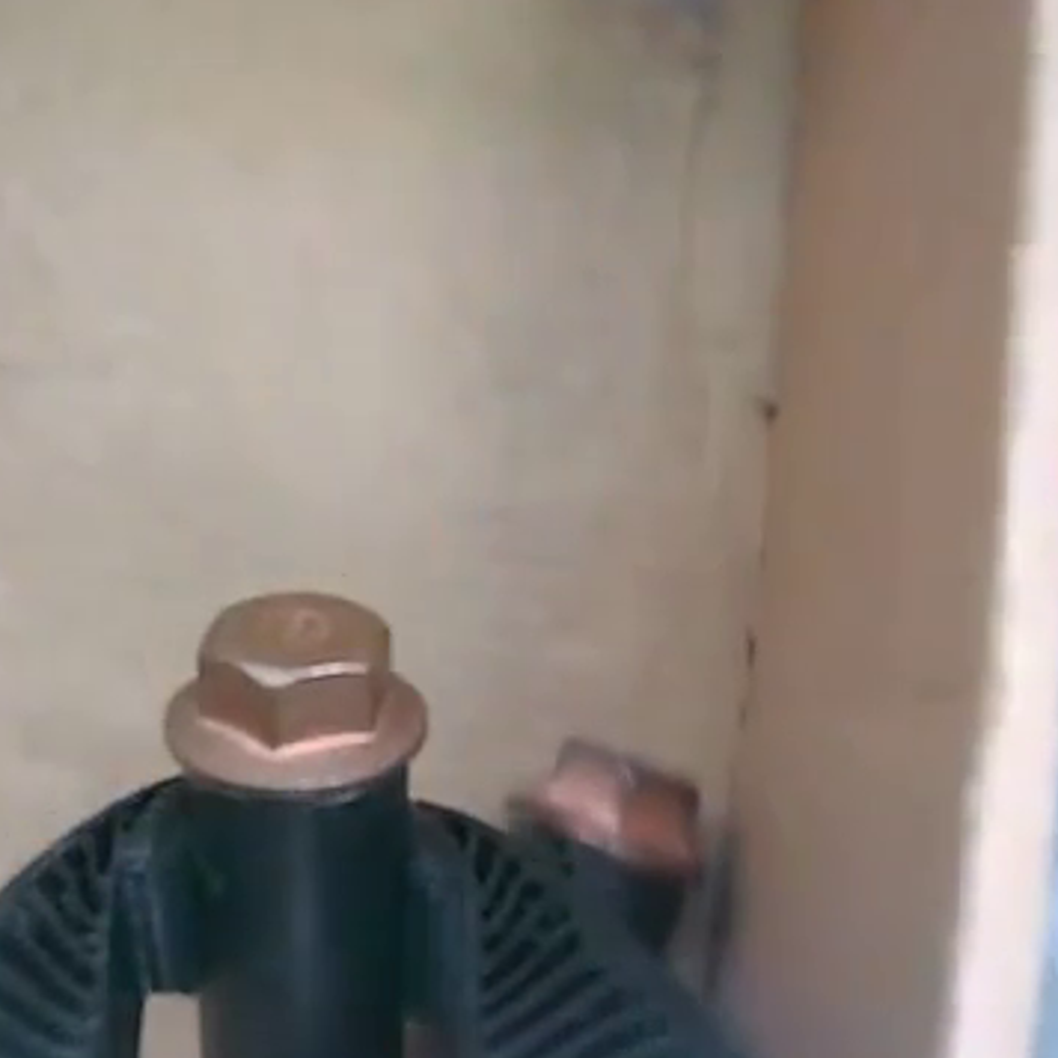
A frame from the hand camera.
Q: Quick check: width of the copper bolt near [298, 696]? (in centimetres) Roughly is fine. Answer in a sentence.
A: The real width of the copper bolt near [298, 696] is roughly 2 centimetres.
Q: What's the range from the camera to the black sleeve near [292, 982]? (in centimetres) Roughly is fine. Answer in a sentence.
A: From where the picture was taken, the black sleeve near [292, 982] is about 11 centimetres away.
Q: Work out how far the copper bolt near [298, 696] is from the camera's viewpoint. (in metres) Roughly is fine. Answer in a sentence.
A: The copper bolt near [298, 696] is at a depth of 0.10 metres.
